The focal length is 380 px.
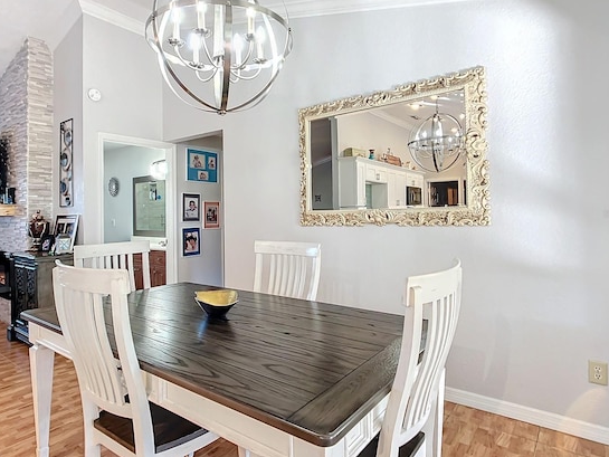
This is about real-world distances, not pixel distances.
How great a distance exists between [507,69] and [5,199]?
16.4ft

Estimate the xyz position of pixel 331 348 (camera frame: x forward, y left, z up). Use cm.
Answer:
(139, -10, -43)

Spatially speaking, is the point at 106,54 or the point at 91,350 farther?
the point at 106,54

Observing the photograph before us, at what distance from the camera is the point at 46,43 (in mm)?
3959

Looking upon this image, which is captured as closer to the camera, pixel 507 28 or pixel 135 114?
pixel 507 28

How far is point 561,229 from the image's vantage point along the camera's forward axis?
2.17 metres

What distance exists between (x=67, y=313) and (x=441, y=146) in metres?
2.26

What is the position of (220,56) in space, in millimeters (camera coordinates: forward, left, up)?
(1723, 394, 808)

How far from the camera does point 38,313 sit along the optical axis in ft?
5.92

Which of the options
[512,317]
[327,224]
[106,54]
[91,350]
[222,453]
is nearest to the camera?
[91,350]

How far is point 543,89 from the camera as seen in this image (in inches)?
85.5

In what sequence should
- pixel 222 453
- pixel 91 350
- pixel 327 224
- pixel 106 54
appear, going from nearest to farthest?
pixel 91 350, pixel 222 453, pixel 327 224, pixel 106 54

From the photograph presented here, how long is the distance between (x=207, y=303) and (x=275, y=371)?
0.64m

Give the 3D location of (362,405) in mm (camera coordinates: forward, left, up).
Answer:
(1001, -148, -454)

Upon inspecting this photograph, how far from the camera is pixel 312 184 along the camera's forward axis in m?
3.07

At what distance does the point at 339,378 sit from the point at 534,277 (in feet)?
5.49

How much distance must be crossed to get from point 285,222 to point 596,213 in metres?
2.08

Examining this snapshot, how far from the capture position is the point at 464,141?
240 centimetres

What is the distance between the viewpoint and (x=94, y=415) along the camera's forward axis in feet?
4.89

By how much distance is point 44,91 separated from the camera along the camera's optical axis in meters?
3.95

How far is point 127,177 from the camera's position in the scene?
5.83 m

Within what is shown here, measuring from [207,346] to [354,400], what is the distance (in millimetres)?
605

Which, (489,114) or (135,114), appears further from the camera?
(135,114)
